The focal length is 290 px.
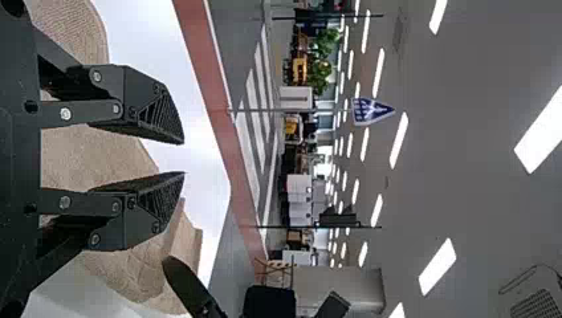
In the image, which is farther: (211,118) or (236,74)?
(236,74)

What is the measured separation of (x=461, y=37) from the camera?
317.0 cm

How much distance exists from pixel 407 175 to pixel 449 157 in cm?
149.4

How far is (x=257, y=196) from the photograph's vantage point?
5616 mm

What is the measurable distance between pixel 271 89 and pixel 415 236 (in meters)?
4.62

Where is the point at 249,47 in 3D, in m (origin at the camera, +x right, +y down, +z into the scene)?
(-0.538, -1.905, 4.921)

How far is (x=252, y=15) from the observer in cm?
514.6

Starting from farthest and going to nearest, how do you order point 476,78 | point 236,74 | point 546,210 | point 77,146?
1. point 236,74
2. point 476,78
3. point 546,210
4. point 77,146

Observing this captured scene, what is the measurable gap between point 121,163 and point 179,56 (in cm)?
25.3

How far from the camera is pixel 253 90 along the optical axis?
17.085 feet

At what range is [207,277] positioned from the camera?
675 mm

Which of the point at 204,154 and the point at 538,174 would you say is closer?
the point at 204,154

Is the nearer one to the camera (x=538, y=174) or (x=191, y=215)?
(x=191, y=215)

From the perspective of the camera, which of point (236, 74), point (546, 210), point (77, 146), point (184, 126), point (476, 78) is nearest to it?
point (77, 146)

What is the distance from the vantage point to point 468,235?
2.94m

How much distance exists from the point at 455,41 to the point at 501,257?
239.7 cm

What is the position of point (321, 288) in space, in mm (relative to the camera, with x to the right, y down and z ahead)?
(861, 2794, 6121)

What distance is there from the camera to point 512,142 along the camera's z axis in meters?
2.32

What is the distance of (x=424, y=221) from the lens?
13.438ft

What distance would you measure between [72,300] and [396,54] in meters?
6.25

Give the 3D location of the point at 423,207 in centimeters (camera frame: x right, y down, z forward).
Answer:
(206.5, 72.1, 414.7)

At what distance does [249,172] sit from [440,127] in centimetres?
299.0

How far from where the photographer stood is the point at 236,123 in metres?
4.05
